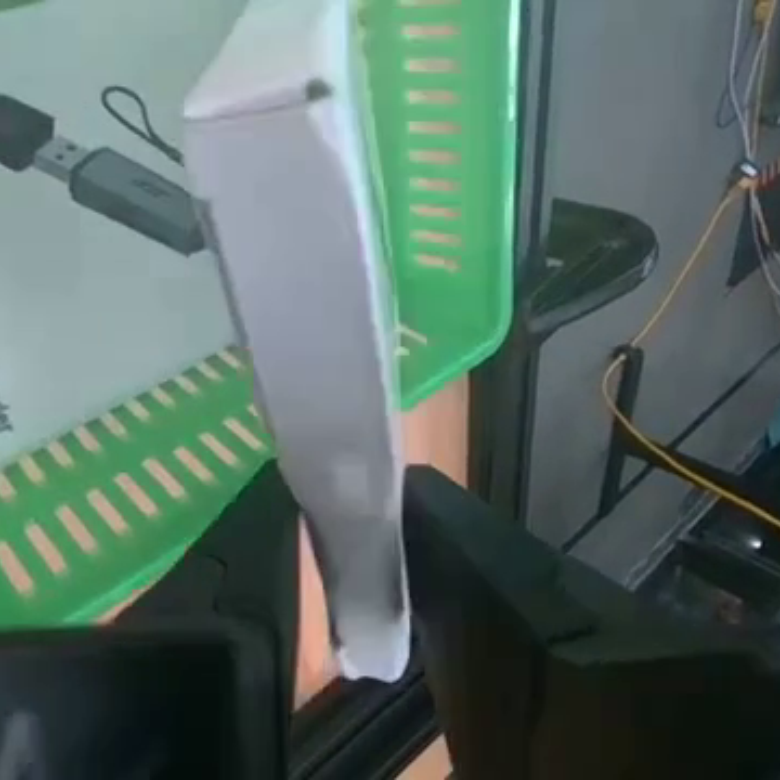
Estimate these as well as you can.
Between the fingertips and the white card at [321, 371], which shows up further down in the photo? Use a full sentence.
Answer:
The fingertips are further down in the photo.
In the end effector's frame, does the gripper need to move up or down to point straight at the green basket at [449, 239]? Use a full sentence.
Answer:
To aim directly at the green basket at [449, 239], the end effector must shift, in its own frame, up.
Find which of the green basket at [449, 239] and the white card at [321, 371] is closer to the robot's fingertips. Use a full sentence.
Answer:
Comparing the green basket at [449, 239] with the white card at [321, 371], the fingertips are nearer to the white card.
